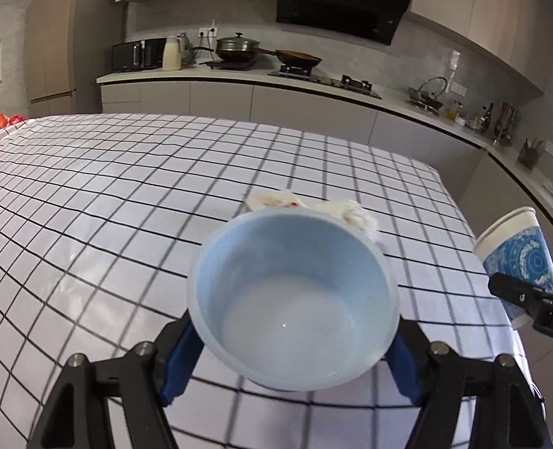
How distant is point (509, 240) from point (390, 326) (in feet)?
0.514

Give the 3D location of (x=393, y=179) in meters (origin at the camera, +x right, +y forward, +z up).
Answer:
(0.194, 0.394, 0.076)

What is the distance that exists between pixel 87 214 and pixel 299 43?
1881mm

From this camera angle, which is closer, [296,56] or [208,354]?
[208,354]

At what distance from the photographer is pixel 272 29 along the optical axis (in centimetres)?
149.2

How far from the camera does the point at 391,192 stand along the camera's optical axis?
35.9 cm

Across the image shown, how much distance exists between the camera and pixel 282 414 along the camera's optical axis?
13.1cm

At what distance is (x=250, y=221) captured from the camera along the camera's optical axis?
112 mm

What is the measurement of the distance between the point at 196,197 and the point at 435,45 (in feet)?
6.819

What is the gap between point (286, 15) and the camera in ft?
4.453

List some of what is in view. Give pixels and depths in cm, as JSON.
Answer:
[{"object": "blue plastic cup", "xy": [293, 300], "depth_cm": 12.3}]

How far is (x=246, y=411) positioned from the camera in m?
0.130

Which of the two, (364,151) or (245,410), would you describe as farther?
(364,151)

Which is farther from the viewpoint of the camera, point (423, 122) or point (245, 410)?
point (423, 122)

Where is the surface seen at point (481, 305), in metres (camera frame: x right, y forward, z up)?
(0.229, 0.209, -0.091)

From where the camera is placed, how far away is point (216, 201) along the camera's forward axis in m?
0.291

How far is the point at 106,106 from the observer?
1.534 m

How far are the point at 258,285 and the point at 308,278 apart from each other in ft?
0.086
